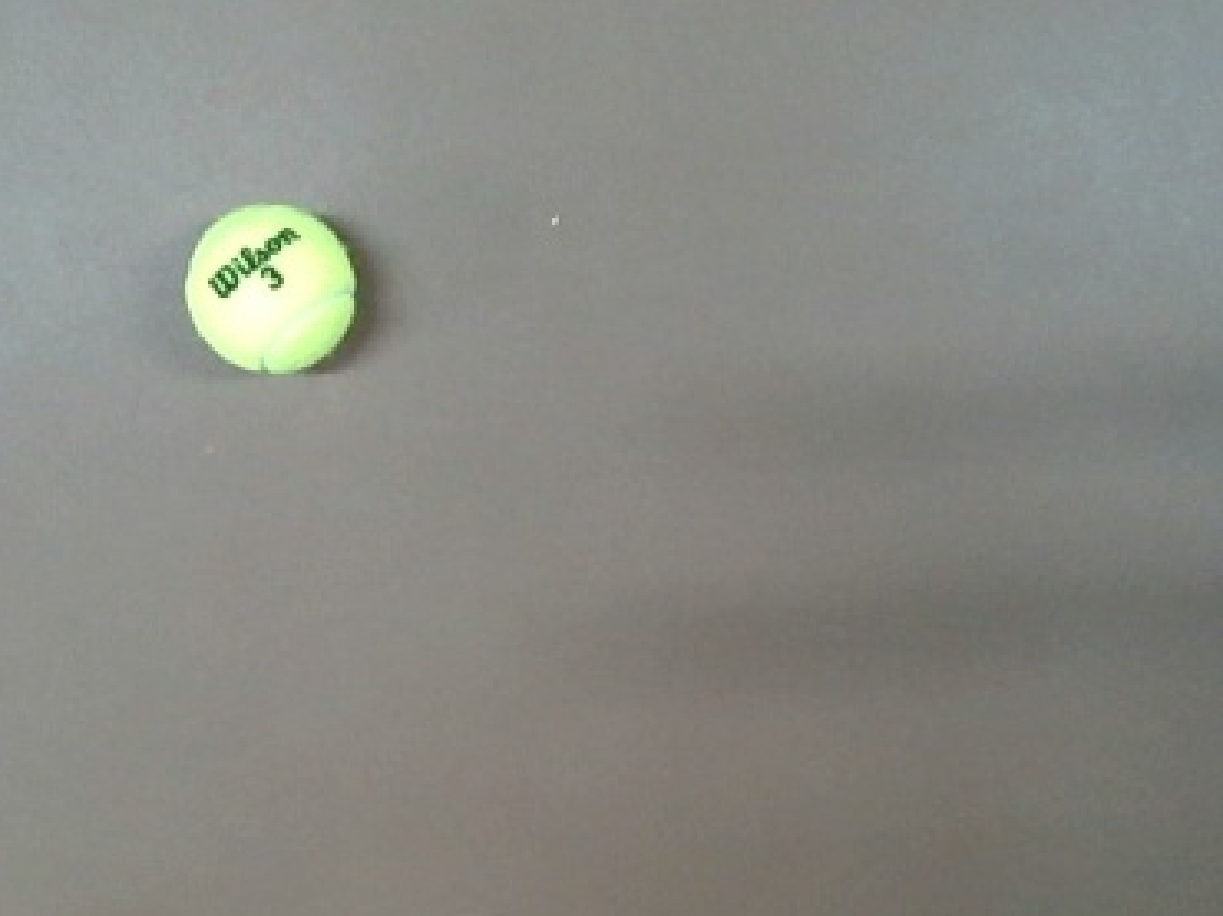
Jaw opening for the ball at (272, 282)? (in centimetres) 6.8 centimetres, roughly.
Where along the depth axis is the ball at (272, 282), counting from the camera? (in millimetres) 510 millimetres.
